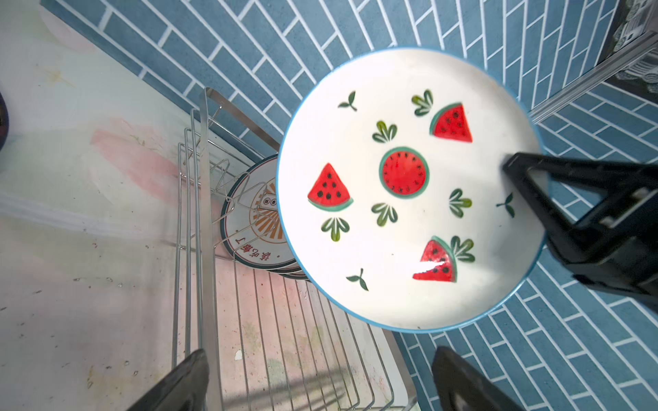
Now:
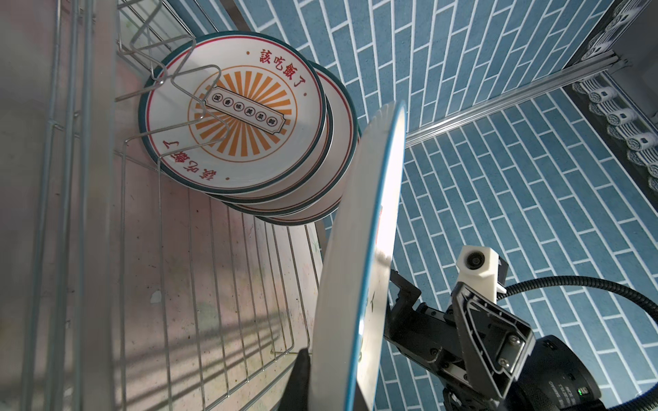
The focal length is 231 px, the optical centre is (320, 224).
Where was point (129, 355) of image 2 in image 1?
[224, 401]
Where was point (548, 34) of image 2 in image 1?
[557, 48]
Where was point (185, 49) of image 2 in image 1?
[244, 177]
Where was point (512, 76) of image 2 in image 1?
[536, 92]
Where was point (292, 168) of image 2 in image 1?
hidden
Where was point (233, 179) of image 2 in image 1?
[282, 256]
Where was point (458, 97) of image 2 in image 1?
hidden
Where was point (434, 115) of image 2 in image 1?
hidden
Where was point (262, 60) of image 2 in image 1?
hidden
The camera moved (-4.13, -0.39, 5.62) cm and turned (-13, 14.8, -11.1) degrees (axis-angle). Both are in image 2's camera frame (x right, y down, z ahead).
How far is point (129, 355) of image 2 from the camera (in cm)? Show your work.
In image 1: (224, 401)
Lens distortion: small, but non-square pixels can throw off triangulation
Depth by eye ≈ 17.1 cm
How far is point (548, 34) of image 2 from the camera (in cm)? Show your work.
In image 1: (557, 48)
Lens distortion: small, but non-square pixels can throw off triangulation
Depth by eye ≈ 55.6 cm
